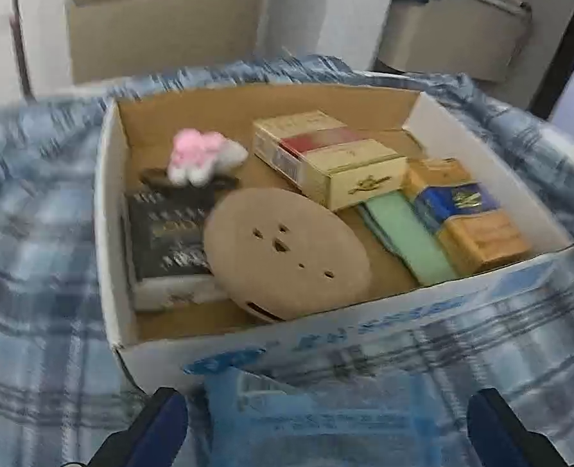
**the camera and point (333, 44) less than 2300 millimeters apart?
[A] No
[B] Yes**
[B]

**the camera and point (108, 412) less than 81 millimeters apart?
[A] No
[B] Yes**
[A]

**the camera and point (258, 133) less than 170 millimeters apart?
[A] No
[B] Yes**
[A]

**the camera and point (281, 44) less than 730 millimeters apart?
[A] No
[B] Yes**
[A]

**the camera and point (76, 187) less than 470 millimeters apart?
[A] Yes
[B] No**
[A]

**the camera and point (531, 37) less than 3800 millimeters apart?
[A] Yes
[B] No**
[A]

